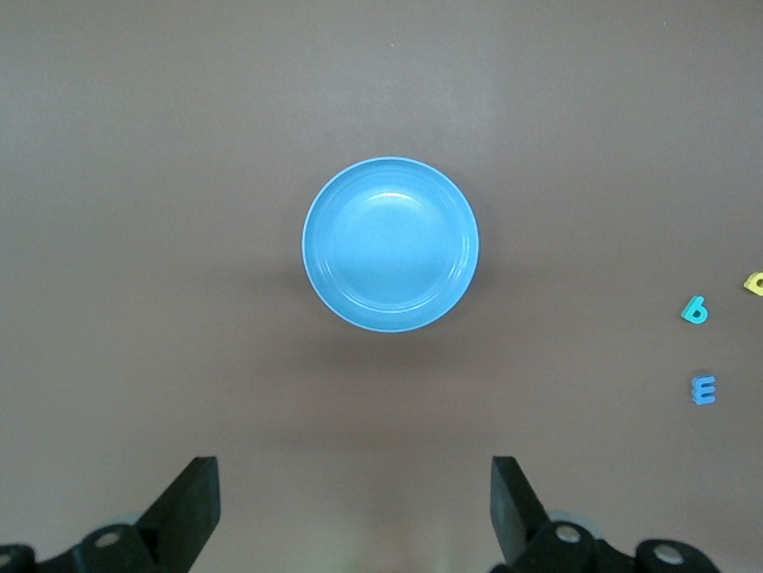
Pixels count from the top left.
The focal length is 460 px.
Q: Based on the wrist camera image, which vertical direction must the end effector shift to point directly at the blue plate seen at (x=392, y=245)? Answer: up
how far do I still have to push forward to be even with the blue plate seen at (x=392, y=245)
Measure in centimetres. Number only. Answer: 38
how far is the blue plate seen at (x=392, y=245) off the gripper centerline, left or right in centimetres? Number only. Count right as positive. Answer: +2
